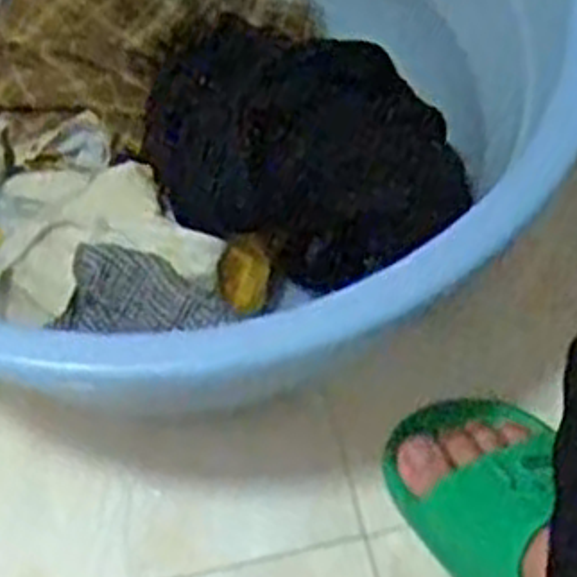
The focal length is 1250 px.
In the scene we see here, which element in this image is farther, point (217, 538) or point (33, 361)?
point (217, 538)

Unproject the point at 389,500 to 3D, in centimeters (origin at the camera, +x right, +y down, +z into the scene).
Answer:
(6.0, 12.6, 73.9)

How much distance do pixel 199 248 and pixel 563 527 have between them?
0.833 ft

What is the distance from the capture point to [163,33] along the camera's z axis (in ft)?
2.643

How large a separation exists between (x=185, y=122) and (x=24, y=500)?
9.99 inches

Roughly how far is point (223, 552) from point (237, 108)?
27.8 centimetres

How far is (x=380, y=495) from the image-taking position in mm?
741

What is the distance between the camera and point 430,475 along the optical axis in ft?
2.385

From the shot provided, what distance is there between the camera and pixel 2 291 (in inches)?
30.40

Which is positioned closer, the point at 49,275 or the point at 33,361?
the point at 33,361

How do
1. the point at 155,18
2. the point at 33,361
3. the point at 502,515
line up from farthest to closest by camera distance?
the point at 155,18 > the point at 502,515 > the point at 33,361

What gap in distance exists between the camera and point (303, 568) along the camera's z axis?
2.379 ft

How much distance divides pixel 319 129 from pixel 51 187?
0.172 m

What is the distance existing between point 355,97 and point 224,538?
0.286m

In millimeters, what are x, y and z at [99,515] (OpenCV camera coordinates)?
(-111, 133, 734)

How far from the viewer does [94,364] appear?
0.578 metres

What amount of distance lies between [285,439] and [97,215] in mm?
177

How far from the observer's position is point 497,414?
0.748 m

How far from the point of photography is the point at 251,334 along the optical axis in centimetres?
59.3

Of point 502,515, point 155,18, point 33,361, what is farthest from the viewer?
point 155,18

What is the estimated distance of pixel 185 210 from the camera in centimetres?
77.3

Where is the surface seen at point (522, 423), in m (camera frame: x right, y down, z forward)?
(0.139, 0.081, 0.743)
